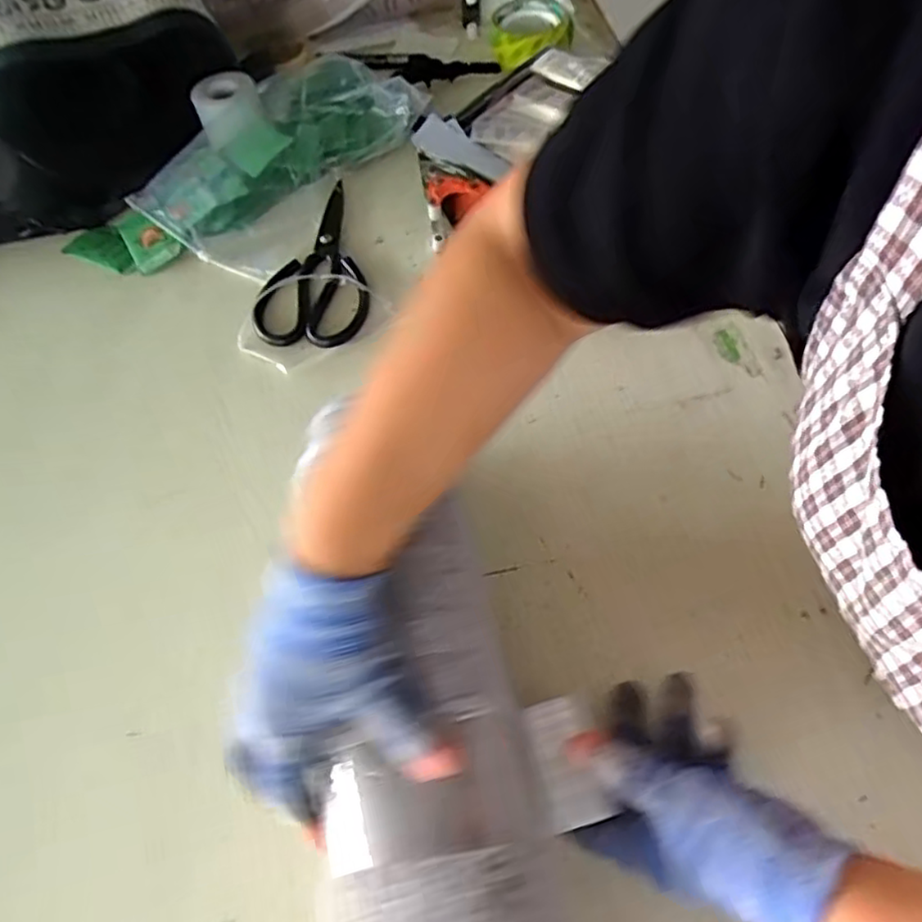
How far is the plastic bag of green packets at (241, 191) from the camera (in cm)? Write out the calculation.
Endpoints: (179, 248), (391, 77)
Real span ≈ 27.6 cm
Apparent span = √((391 - 179)² + (248 - 77)²) = 272 px
Focal length ≈ 650 px
Distance from the camera = focal length · real span / apparent span = 650 · 27.6 / 272 = 66.0 cm
